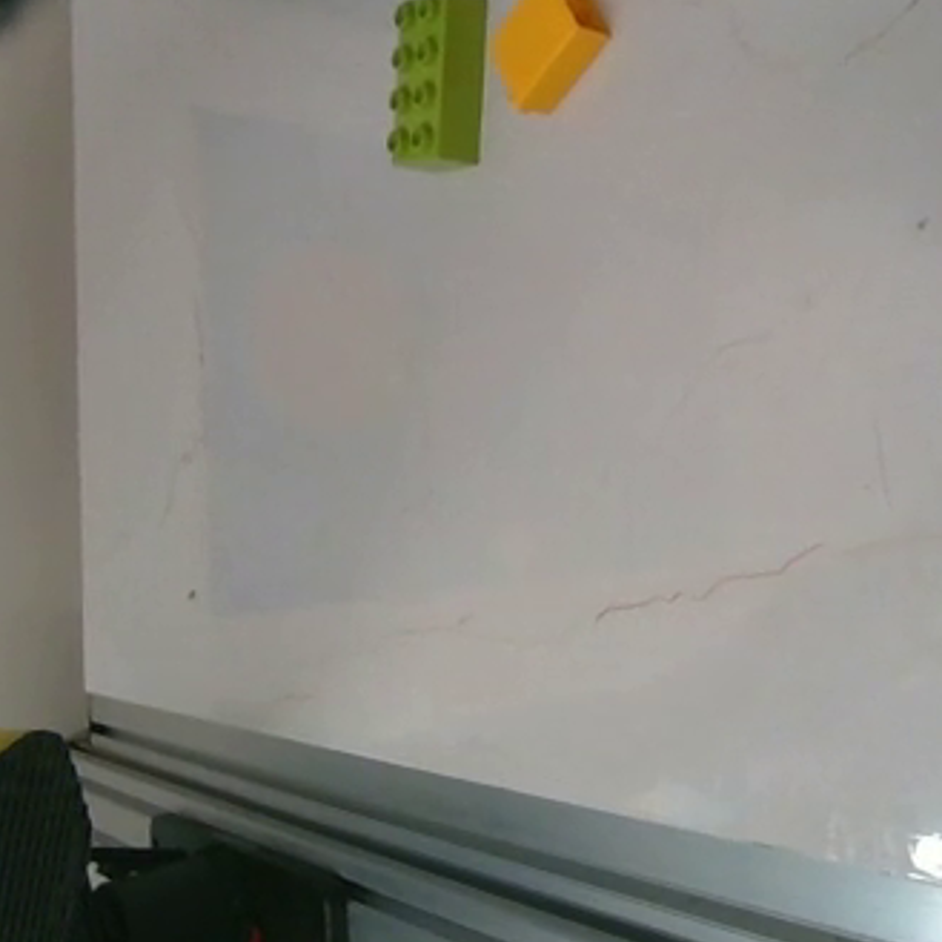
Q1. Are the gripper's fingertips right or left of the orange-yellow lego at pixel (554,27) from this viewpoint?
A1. right

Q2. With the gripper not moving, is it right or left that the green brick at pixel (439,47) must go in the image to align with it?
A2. right

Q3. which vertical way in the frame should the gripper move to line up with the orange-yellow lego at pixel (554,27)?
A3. up

